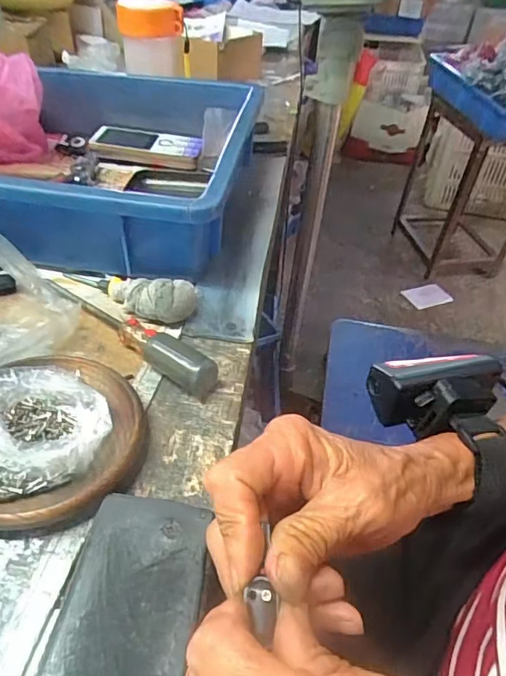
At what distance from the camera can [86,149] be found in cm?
56.4

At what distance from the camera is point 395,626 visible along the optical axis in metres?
0.287

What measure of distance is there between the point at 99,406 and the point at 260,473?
0.127m

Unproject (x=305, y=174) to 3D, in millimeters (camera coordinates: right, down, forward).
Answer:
(177, -550, 1763)

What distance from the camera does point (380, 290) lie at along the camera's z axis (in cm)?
157.0

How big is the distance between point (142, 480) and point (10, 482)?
67 millimetres

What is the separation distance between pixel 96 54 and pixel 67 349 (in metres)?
0.601

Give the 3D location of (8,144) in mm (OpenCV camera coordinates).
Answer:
(-250, -195, 517)

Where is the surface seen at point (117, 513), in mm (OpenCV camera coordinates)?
(-67, 87, 239)

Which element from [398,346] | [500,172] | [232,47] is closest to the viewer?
[232,47]

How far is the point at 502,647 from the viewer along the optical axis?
0.233m

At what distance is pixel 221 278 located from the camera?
410 millimetres

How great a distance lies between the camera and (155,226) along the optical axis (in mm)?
359

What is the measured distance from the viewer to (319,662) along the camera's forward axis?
15.1 cm

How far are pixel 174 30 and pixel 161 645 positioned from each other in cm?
63.2

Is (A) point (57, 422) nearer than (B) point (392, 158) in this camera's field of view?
Yes

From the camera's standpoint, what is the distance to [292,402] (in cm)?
112.3

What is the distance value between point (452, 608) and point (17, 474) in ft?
0.844

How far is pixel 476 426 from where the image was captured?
259mm

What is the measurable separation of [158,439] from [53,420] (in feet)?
0.201

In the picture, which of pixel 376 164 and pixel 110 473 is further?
pixel 376 164

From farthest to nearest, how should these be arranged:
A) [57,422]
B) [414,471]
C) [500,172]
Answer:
[500,172] → [57,422] → [414,471]

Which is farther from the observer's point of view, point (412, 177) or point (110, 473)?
point (412, 177)
